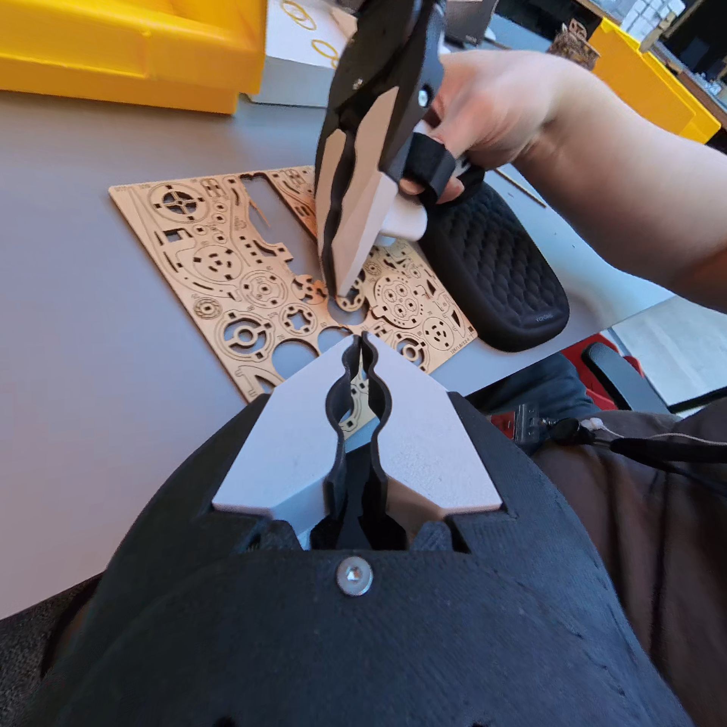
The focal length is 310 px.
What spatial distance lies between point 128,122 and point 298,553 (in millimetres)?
262

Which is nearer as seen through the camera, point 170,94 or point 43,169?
point 43,169

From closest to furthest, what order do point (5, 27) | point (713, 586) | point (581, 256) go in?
1. point (5, 27)
2. point (713, 586)
3. point (581, 256)

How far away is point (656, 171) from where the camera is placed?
0.224m

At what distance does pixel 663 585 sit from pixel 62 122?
44.8 centimetres

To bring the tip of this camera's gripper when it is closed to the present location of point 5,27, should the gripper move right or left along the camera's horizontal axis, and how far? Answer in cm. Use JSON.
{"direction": "left", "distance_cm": 15.8}

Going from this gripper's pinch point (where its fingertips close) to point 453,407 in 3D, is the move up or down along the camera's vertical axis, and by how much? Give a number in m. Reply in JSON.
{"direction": "down", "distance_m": 0.027}

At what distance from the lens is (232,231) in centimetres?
18.2

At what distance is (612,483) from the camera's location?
253 millimetres

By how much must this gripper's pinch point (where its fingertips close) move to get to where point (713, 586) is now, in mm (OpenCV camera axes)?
(206, 145, 26)

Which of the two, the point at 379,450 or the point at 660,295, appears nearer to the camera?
the point at 379,450

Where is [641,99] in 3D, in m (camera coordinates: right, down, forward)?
(0.548, -0.519, 0.600)

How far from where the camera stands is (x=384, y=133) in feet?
0.487

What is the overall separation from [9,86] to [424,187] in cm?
22.6

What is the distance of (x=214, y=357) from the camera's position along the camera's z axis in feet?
0.497

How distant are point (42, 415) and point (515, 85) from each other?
276 millimetres

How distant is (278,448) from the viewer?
78 mm

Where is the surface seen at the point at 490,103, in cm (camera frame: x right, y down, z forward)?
(6.9, -14.1, 16.6)

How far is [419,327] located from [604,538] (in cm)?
21.0

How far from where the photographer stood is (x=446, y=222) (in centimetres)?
24.4

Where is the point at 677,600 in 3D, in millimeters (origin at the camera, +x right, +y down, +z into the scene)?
(188, 142, 182)

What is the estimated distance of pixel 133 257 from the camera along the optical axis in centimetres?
15.6

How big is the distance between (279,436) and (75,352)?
114mm

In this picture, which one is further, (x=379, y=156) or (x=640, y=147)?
(x=640, y=147)

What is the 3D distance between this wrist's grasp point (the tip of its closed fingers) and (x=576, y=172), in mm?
218

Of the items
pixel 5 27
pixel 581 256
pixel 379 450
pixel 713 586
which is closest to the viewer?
pixel 379 450

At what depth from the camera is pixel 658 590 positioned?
193mm
